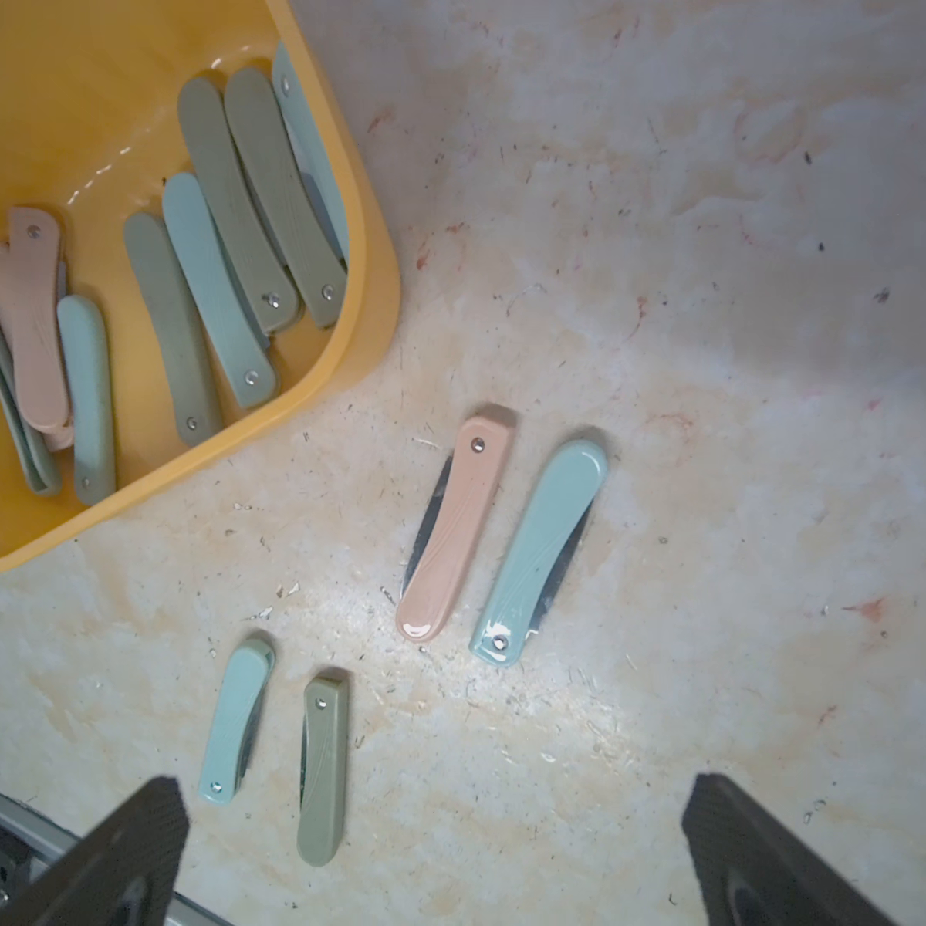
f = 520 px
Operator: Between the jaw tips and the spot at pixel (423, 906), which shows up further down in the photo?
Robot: The spot at pixel (423, 906).
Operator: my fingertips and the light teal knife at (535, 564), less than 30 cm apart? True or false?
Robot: True.
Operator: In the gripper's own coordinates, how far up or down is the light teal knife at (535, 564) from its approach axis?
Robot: Down by 3.3 cm.
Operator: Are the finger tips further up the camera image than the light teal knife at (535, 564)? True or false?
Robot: False.
